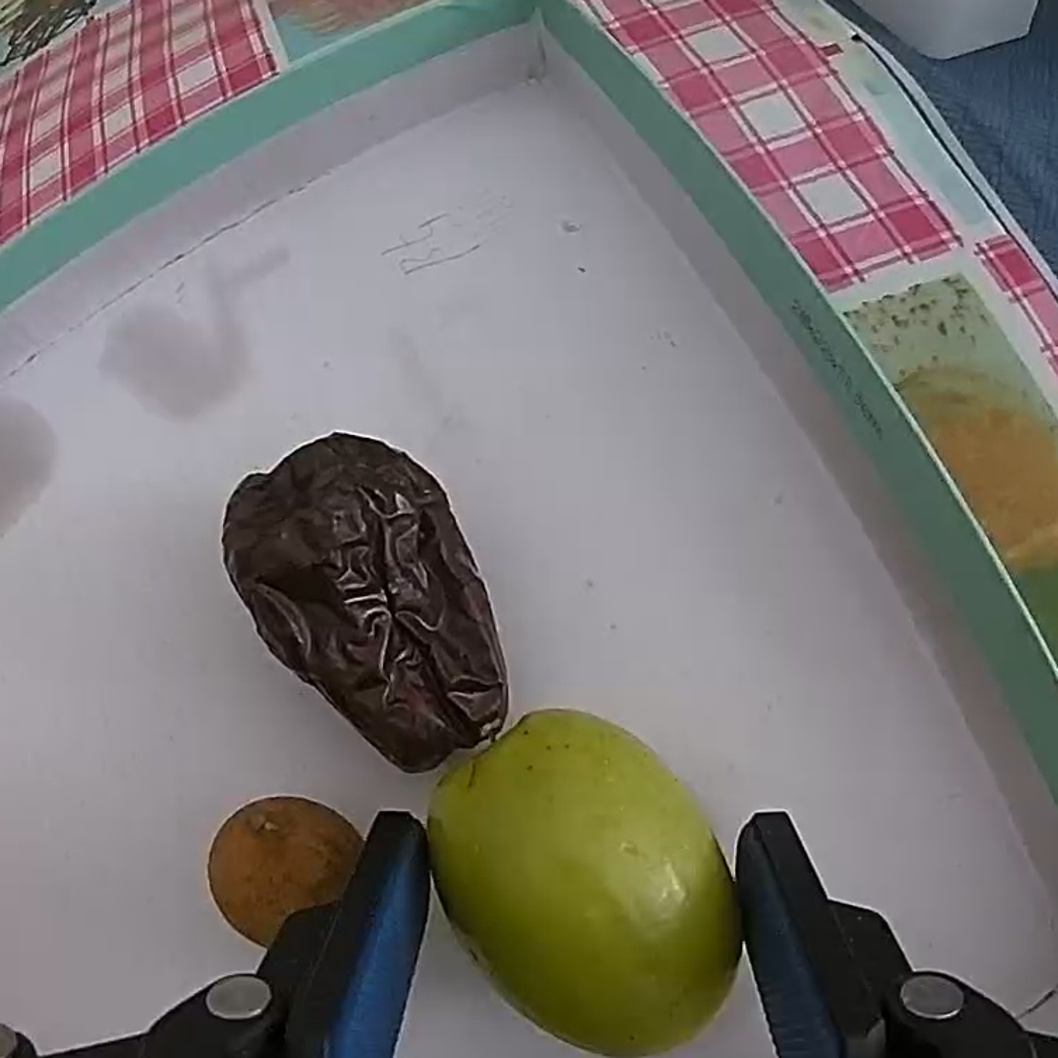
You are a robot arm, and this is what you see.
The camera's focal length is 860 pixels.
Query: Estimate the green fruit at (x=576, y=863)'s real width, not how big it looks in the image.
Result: I'd say 1.4 inches.
